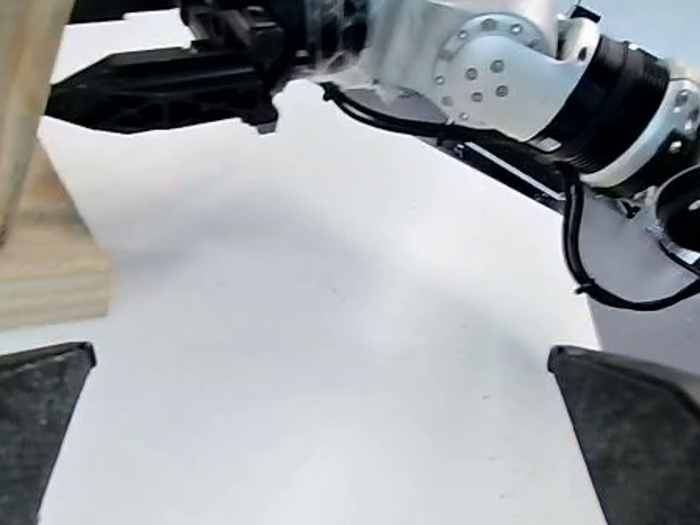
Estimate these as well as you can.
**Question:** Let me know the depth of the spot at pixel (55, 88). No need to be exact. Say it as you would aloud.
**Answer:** seventeen centimetres

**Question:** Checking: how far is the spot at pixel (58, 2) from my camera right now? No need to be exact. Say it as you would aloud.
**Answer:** thirteen centimetres

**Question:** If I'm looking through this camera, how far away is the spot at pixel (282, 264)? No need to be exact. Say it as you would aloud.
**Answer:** twenty-eight centimetres

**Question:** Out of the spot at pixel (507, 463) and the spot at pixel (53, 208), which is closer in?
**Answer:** the spot at pixel (53, 208)

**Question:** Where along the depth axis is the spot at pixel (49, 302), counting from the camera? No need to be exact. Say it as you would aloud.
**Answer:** seventeen centimetres

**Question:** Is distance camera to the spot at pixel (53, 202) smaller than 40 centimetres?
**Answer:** yes

